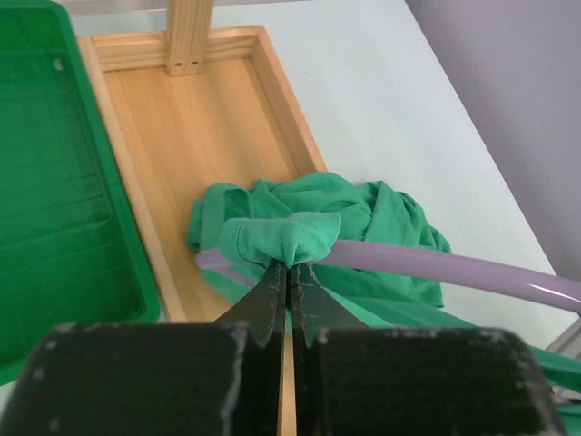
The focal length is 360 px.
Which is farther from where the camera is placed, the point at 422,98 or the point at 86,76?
the point at 422,98

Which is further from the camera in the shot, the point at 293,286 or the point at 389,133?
the point at 389,133

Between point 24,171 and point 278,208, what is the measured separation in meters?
0.281

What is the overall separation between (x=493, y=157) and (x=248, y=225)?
71.4 cm

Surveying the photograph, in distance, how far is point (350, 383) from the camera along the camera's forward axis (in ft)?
0.104

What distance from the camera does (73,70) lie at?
377 millimetres

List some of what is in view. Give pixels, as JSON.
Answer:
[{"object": "lavender hanger", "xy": [454, 268]}]

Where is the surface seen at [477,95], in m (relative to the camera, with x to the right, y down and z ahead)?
(0.364, -0.248, 0.698)

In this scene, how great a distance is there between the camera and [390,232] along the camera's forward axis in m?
0.448

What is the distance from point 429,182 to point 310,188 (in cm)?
25.8

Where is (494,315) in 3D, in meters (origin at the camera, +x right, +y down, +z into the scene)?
(0.318, 0.150, 0.558)

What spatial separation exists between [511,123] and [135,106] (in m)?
0.647

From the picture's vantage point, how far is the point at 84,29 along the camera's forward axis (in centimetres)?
46.0

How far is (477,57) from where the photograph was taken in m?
0.675

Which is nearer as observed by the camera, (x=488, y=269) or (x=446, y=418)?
(x=446, y=418)

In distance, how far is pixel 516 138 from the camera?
66.0cm

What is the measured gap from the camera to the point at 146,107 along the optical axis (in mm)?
450

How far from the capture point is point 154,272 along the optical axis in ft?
1.156
